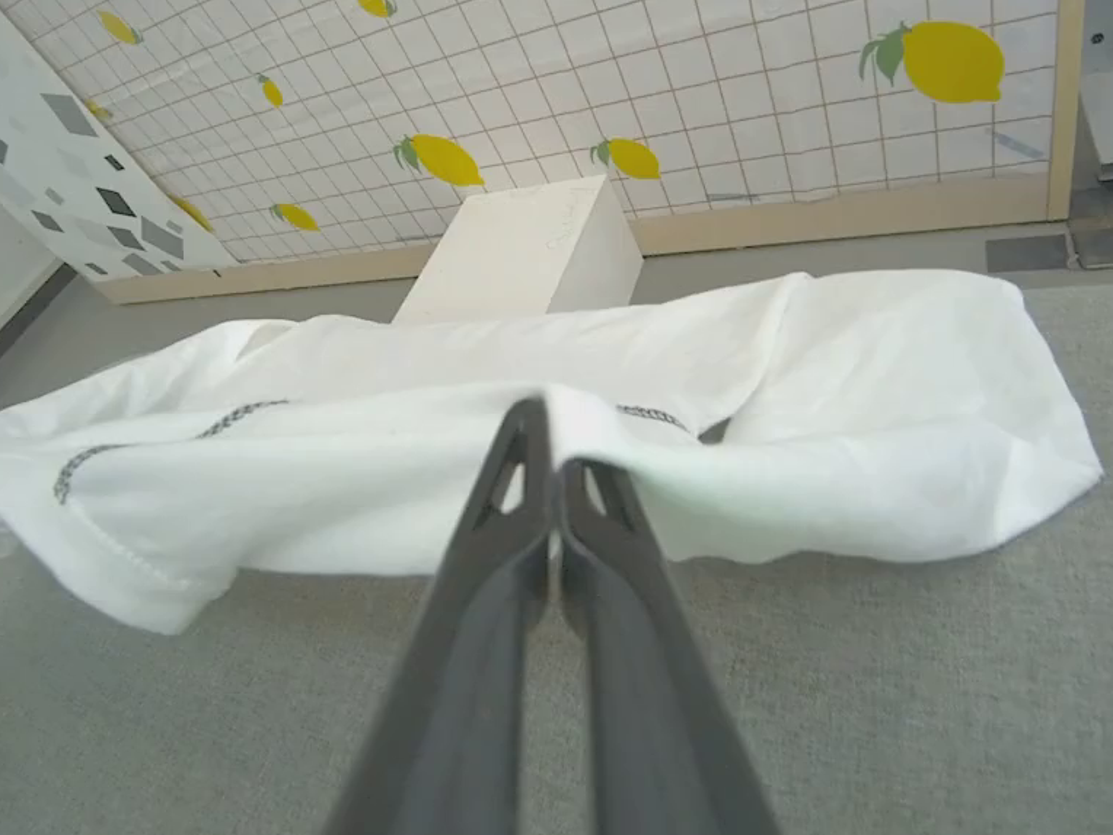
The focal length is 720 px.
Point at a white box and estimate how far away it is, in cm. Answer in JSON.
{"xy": [536, 255], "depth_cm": 83.8}
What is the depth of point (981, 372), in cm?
25.7
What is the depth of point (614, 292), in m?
0.907
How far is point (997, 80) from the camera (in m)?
0.648
